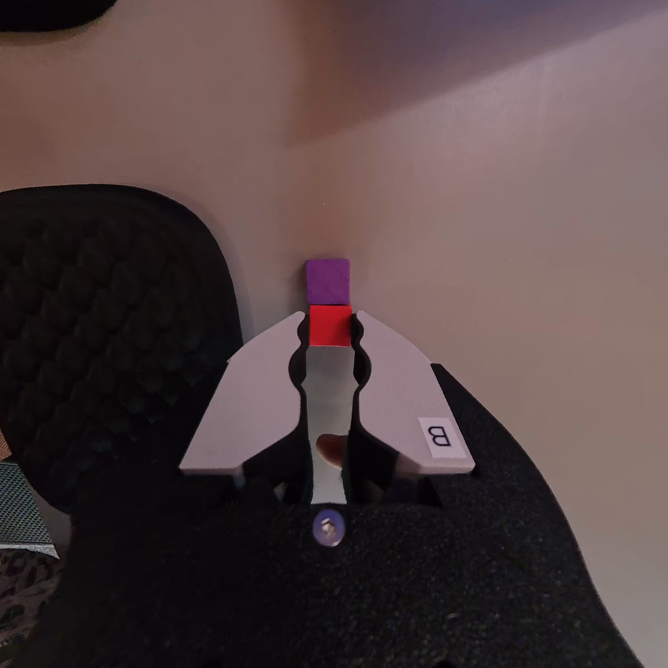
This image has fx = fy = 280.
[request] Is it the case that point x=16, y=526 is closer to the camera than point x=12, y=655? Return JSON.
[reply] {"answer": false}
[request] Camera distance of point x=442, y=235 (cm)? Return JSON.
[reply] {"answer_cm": 14.4}
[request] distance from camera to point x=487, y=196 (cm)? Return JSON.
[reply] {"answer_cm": 14.0}
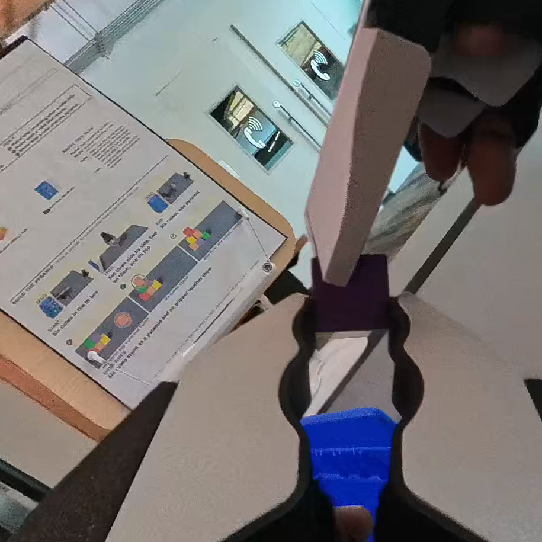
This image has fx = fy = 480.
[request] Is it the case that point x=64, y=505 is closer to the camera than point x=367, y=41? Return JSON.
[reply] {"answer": true}
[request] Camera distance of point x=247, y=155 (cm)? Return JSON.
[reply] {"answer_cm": 516.2}
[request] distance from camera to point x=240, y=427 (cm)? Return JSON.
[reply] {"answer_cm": 8.3}
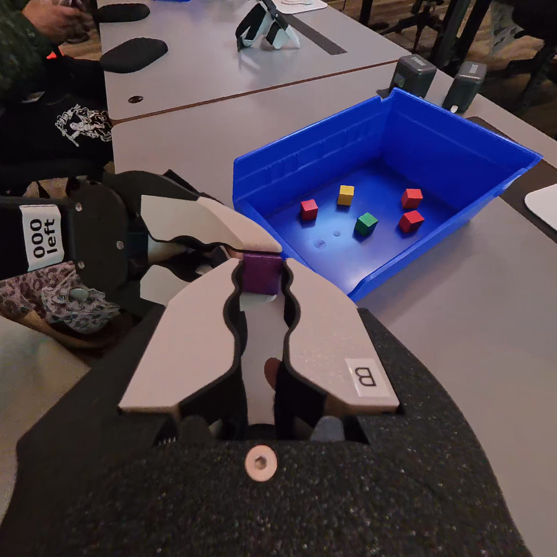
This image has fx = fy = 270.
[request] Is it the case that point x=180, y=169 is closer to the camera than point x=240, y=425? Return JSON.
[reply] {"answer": false}
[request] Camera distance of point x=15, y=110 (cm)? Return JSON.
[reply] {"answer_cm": 73.5}
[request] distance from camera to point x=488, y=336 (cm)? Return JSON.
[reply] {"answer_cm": 30.9}
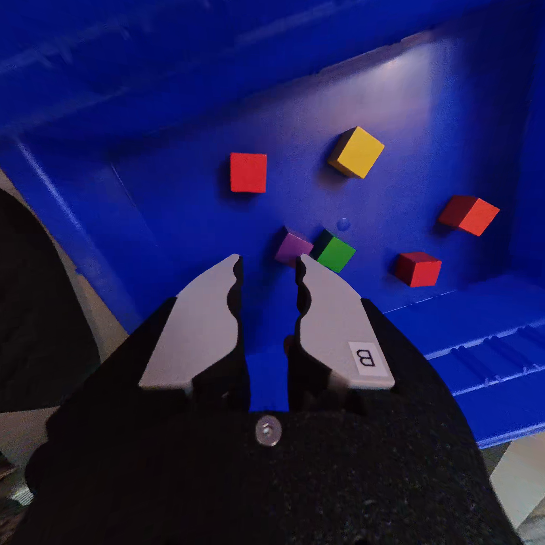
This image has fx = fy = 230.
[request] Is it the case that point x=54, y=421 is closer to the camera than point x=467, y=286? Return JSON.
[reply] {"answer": true}
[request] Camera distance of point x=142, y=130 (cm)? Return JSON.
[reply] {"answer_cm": 12.8}
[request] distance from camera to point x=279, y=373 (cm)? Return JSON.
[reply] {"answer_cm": 18.3}
